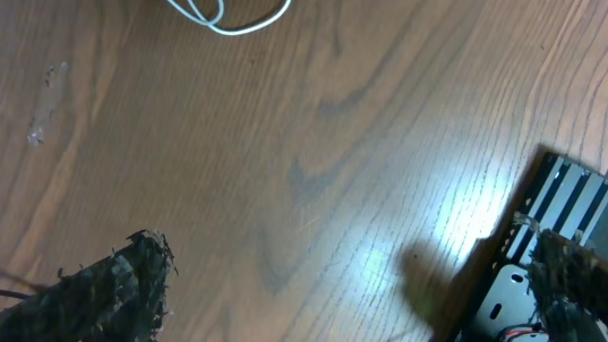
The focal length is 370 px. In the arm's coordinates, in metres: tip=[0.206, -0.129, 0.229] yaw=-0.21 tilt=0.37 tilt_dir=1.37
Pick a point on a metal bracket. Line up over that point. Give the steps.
Metal bracket: at (553, 216)
Going straight down, the gripper lands at: (342, 158)
Offset right in the image ≈ 0.191 m
Offset up in the image ≈ -0.051 m
Image right, in the arm's axes = (cos(yaw), sin(yaw)) = (cos(-0.21), sin(-0.21)) = (0.978, -0.208)
Image up, in the arm's axes = (-sin(yaw), cos(yaw)) = (0.208, 0.978)
Move = offset right × image right + offset up × image up = 0.191 × (0.978, -0.208) + (-0.051) × (0.208, 0.978) = (0.176, -0.090) m
New position = tip + move = (0.206, -0.129) + (0.176, -0.090) = (0.382, -0.219) m
Distance to move = √(0.176² + (-0.090)²) = 0.198 m
Already lined up (within 0.02 m)? 0.198 ≥ 0.02, so no
